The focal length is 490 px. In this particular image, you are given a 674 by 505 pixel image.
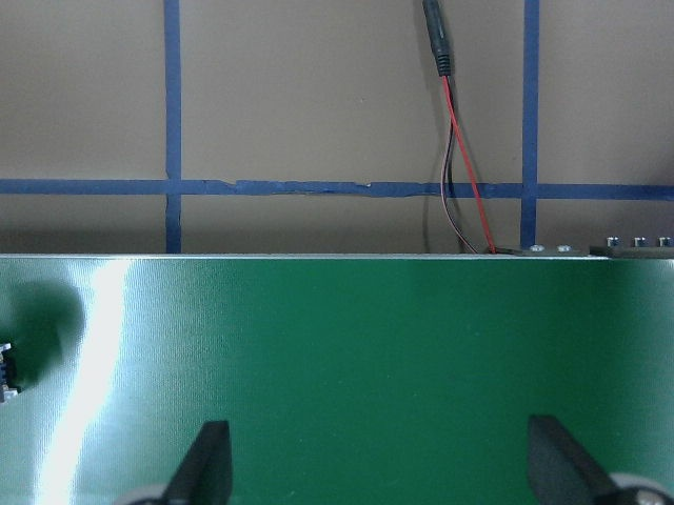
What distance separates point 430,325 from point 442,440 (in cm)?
6.3

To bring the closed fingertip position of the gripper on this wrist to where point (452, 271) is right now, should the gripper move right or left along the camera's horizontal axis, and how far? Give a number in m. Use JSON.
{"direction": "right", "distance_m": 0.048}

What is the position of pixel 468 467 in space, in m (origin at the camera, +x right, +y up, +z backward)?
(0.070, -0.117, -0.265)

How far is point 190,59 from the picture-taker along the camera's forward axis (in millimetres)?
320

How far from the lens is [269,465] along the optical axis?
26.4 cm

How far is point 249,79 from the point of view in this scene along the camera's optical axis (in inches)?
12.64

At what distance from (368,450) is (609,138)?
252 millimetres

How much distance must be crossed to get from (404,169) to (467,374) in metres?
0.137

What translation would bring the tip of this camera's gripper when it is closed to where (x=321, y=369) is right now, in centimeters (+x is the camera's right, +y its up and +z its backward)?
(-2.1, -0.6, -10.4)

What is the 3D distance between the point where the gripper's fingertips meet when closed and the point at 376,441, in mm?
114

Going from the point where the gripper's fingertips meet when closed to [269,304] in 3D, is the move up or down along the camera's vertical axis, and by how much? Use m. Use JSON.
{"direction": "up", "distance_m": 0.030}

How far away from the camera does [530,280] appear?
260mm

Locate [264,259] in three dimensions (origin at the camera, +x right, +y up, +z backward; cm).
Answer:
(-3.9, -0.4, -25.9)

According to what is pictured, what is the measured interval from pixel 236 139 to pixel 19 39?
157 mm

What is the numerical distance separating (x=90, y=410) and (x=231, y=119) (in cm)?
19.4

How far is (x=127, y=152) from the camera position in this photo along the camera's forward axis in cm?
32.4

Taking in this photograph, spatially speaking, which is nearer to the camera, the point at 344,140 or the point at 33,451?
the point at 33,451

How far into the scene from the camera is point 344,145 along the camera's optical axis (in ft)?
1.061

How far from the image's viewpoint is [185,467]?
0.387ft

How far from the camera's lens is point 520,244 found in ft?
1.076

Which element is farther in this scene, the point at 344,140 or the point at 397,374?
the point at 344,140

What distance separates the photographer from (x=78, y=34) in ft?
1.049

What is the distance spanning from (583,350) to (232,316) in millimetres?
189

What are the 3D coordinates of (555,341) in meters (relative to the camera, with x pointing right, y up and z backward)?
(0.116, -0.048, -0.262)

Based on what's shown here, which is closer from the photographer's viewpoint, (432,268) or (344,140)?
(432,268)
